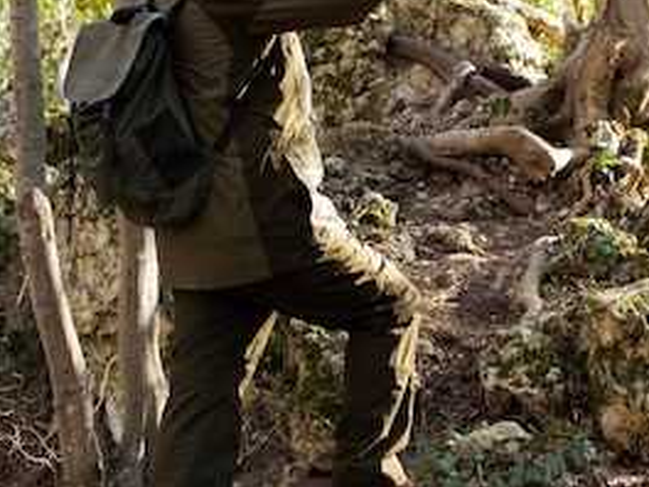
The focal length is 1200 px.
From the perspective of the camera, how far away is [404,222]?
295 inches

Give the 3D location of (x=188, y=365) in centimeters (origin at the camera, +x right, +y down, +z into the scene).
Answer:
(-46, 41, 412)

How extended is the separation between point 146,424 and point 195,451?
3.95 ft

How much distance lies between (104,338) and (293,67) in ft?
9.89

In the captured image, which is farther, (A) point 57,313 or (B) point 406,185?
(B) point 406,185

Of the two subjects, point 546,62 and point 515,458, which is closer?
point 515,458

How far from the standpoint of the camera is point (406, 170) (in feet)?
27.3

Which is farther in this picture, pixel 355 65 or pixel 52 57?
pixel 52 57

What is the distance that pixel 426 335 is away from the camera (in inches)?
233

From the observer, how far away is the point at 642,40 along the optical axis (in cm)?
778

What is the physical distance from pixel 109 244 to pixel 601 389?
302cm

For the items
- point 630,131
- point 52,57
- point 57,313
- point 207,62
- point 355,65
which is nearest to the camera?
point 207,62

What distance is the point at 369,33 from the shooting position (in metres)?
10.0

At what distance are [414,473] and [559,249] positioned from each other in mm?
2434

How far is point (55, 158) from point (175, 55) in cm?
346

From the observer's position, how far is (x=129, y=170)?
388 centimetres

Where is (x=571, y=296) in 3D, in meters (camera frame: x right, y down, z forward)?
(1.22, 0.26, 5.85)

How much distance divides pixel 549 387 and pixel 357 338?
50.8 inches

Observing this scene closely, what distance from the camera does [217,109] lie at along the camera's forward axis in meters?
3.91

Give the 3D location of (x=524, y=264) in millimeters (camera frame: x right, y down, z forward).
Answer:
(1107, 115, 6549)

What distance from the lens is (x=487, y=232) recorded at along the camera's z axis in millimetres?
7418

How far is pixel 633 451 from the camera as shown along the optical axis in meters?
5.05

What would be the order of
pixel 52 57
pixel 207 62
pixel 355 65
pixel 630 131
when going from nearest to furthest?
pixel 207 62 < pixel 630 131 < pixel 355 65 < pixel 52 57
